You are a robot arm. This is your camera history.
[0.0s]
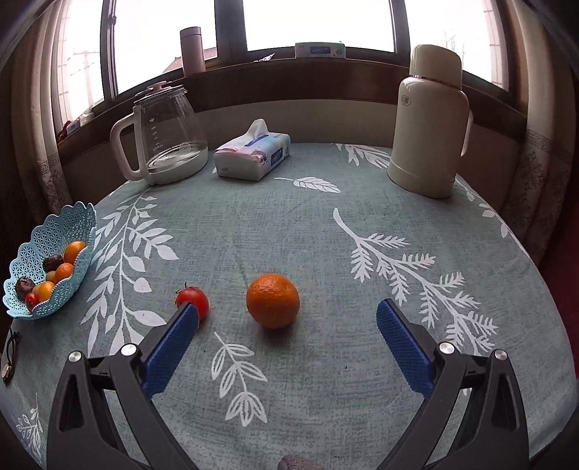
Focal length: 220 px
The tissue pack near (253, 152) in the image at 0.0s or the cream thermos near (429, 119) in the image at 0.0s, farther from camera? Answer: tissue pack
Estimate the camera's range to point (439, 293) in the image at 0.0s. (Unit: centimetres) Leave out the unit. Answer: 16.8
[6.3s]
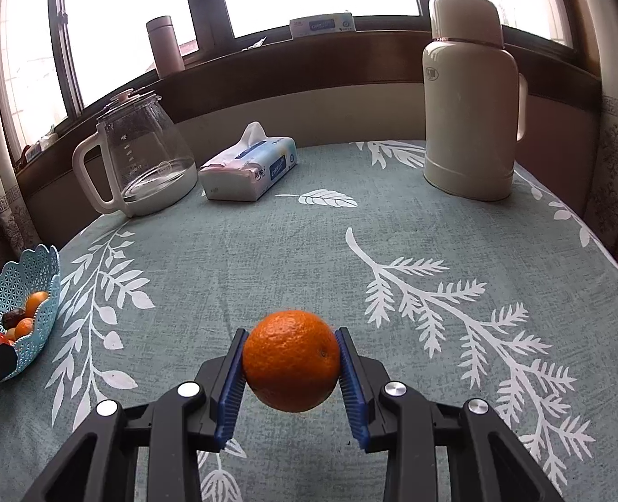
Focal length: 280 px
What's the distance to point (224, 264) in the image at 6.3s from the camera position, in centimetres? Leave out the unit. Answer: 25.2
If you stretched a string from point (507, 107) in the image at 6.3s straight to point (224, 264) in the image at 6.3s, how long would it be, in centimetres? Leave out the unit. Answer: 34.6
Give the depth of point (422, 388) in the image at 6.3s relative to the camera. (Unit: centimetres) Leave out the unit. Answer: 13.4
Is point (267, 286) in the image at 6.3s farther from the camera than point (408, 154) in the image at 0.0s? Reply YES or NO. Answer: NO
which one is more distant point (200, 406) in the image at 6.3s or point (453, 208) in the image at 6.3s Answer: point (453, 208) in the image at 6.3s
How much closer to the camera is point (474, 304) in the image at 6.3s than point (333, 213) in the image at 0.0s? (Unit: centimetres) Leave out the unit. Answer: 8.9
